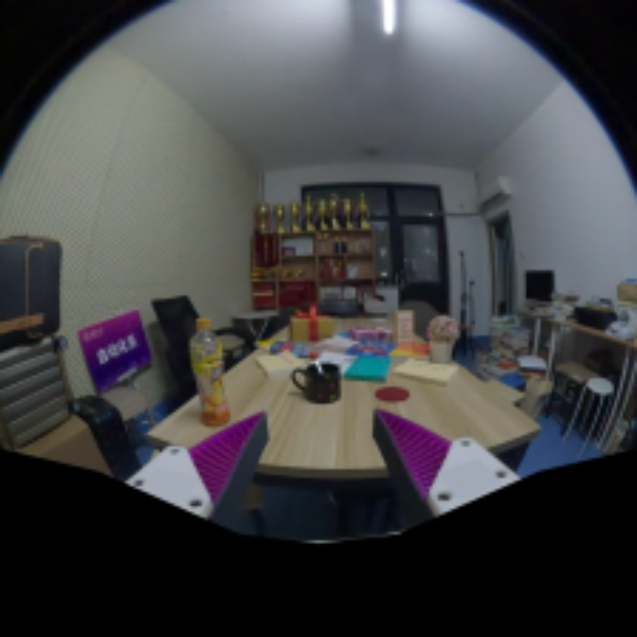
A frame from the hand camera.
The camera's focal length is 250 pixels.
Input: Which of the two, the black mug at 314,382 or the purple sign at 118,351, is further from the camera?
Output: The purple sign.
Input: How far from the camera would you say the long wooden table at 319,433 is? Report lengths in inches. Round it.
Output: 18 in.
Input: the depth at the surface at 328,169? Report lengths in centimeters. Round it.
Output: 353 cm.
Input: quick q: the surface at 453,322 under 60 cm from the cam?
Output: Nope.
